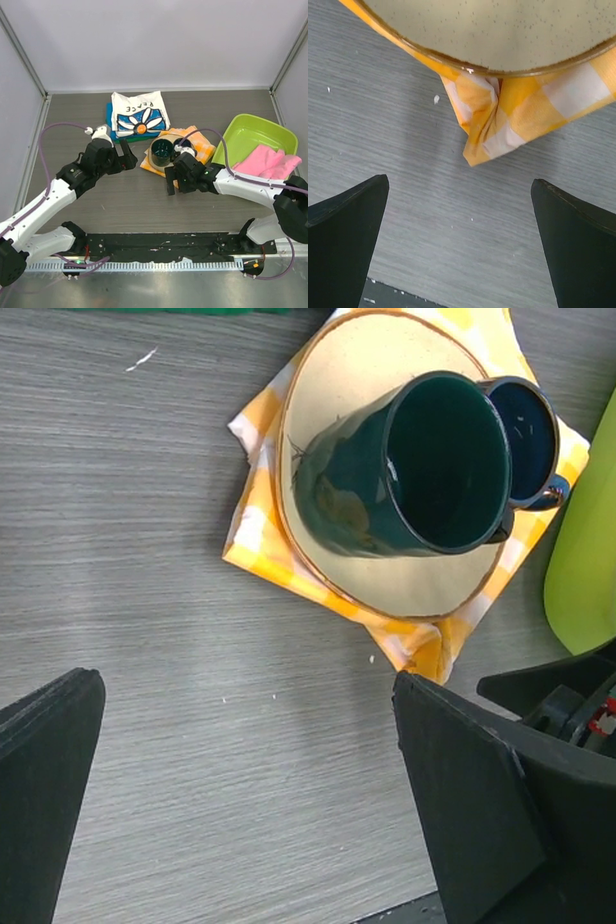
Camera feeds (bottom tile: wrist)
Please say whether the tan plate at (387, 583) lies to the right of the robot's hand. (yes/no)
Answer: yes
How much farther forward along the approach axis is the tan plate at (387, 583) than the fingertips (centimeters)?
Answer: 14.3 cm.
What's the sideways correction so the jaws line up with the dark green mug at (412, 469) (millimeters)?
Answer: My estimate is 101 mm to the right.
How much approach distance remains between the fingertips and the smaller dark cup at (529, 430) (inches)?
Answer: 8.4 in from the fingertips.
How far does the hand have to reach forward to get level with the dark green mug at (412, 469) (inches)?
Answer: Roughly 7.5 in.
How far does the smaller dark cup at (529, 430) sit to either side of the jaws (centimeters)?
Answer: 17.7 cm to the right, roughly.
